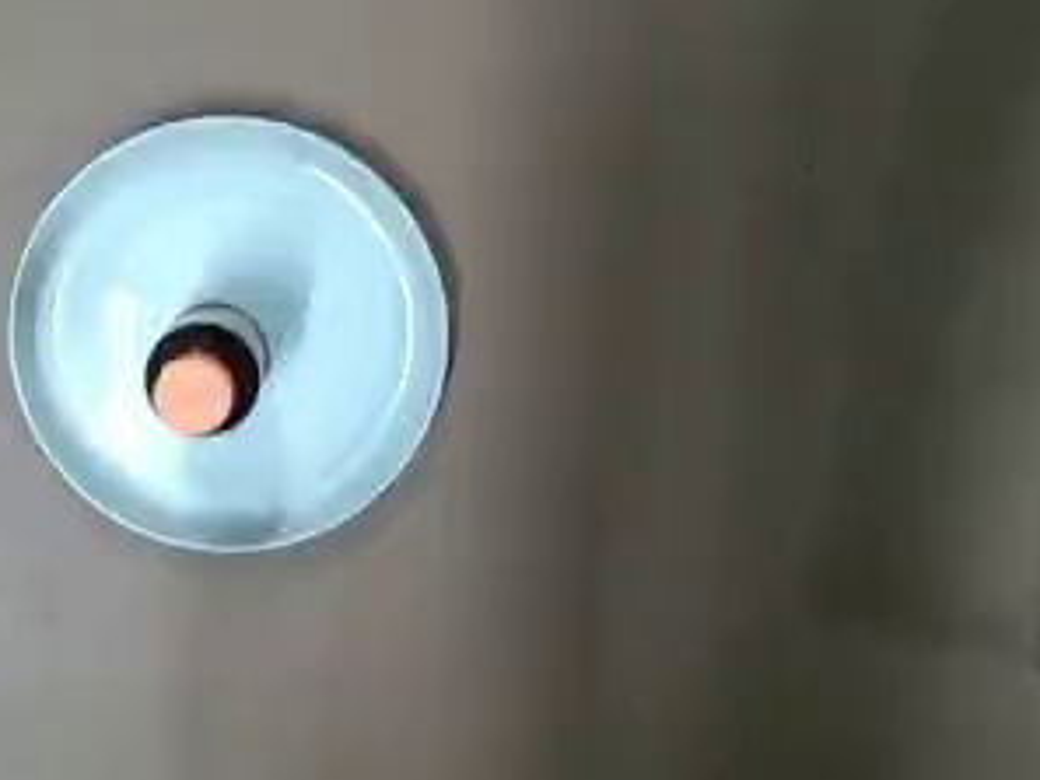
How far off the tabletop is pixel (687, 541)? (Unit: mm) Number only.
0
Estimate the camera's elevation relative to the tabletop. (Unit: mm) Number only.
584
